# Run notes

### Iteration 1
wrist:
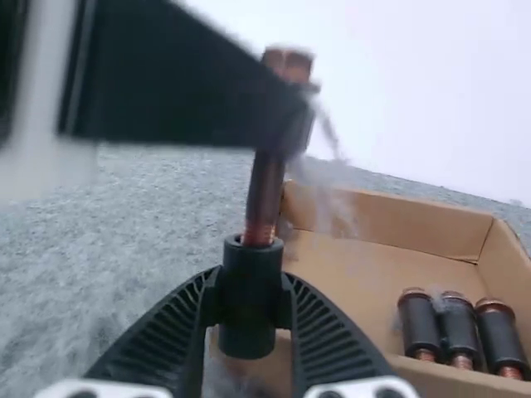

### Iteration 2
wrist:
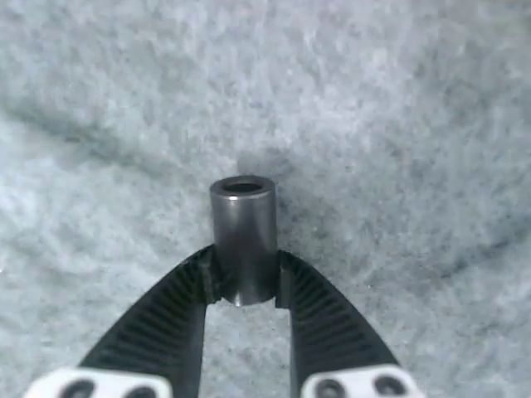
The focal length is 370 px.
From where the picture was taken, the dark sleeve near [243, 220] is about 10.1 cm away.
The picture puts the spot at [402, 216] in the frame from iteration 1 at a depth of 27.3 cm.
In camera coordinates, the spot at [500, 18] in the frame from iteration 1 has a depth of 33.5 cm.
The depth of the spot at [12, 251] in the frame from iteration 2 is 11.9 cm.
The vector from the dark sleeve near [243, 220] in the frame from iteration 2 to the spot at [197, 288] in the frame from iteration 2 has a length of 2.3 cm.
